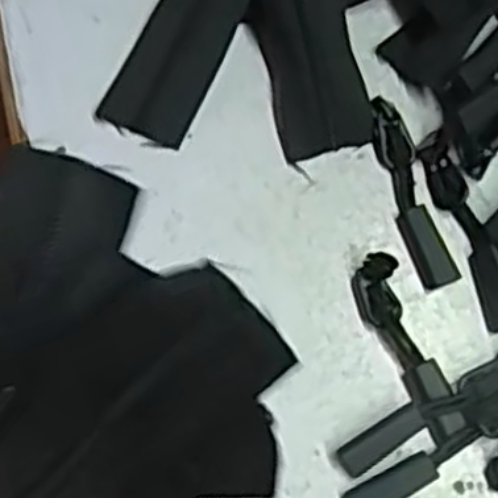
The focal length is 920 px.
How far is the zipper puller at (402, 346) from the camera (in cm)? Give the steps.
Opposite edges: (365, 255), (445, 442)
Real span ≈ 5.5 cm
Apparent span = √((445 − 365)² + (442 − 255)²) = 203 px
Depth = focal length × real span / apparent span = 920 × 5.5 / 203 = 24.9 cm
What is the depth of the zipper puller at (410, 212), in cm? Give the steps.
Opposite edges: (372, 99), (441, 288)
Real span ≈ 5.7 cm
Apparent span = √((441 − 372)² + (288 − 99)²) = 201 px
Depth = focal length × real span / apparent span = 920 × 5.7 / 201 = 26.1 cm
